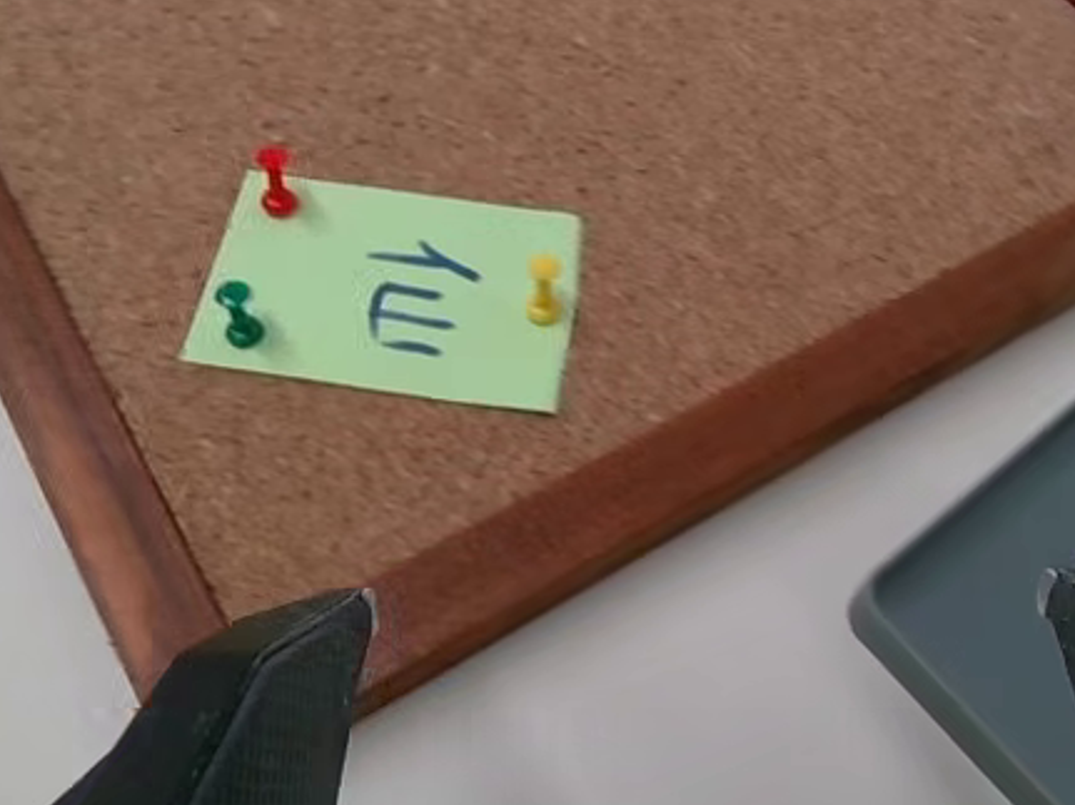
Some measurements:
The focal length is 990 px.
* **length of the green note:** 75 millimeters
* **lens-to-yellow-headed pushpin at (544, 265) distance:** 198 millimeters
